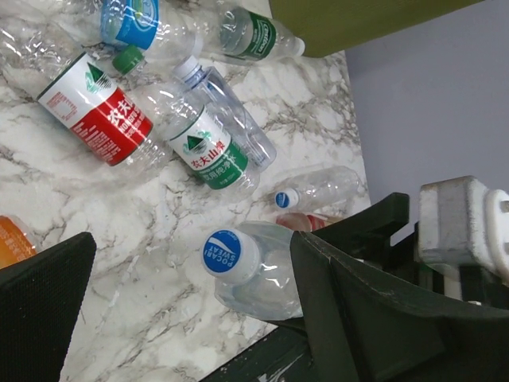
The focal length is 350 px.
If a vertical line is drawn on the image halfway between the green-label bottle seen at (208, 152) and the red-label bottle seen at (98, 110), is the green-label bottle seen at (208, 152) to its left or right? Right
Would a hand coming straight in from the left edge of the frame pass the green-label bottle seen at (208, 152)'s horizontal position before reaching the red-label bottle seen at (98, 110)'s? No
